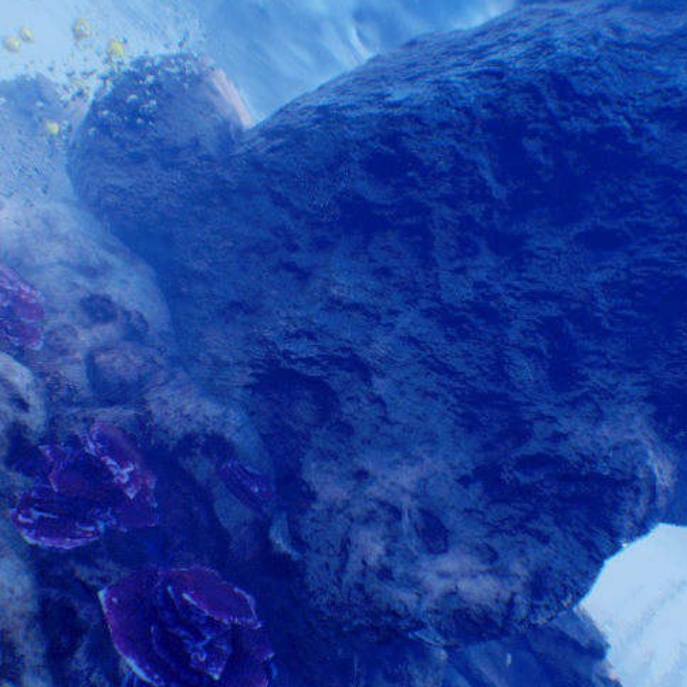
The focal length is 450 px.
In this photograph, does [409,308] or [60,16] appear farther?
[60,16]

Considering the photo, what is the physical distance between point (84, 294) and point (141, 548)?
159 inches

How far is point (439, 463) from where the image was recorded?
6.18 meters

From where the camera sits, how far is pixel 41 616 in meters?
3.96

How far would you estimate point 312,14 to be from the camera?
43.4 feet

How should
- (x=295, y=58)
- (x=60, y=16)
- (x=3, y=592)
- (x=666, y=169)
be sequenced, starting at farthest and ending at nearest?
(x=60, y=16), (x=295, y=58), (x=666, y=169), (x=3, y=592)

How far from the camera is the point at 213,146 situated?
8.03 metres

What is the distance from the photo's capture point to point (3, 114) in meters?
11.2

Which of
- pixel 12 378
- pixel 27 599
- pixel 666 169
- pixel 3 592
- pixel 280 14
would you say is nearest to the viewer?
pixel 3 592

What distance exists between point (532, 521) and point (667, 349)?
2.82 meters

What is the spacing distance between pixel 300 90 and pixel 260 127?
37.9ft

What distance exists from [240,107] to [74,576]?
30.0 ft

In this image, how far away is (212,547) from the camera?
5726mm

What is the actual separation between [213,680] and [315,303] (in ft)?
15.7

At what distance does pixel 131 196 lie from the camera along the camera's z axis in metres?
8.06

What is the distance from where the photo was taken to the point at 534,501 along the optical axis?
5.62 m

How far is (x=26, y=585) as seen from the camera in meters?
3.89

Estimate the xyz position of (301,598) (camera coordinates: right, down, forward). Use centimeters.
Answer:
(-49, 296, 517)

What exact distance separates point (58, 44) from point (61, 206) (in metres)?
67.5

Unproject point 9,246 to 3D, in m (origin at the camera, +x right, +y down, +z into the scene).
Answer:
(-5.25, -1.51, 7.15)

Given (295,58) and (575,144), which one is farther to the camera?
(295,58)

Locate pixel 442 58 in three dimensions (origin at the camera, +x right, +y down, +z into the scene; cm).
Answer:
(149, -428, 701)
